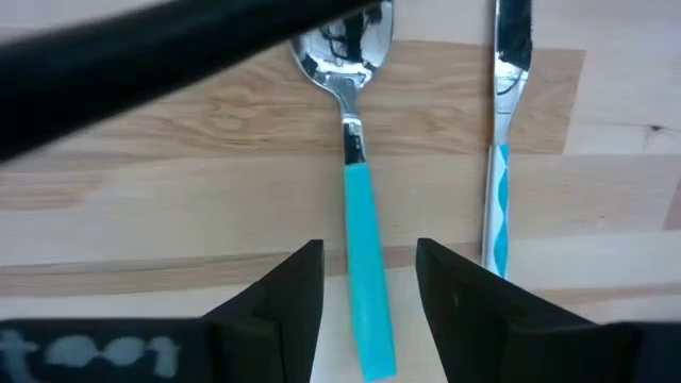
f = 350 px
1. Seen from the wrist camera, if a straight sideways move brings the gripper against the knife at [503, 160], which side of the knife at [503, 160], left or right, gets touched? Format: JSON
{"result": "left"}
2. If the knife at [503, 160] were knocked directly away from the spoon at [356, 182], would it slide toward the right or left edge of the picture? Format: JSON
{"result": "right"}
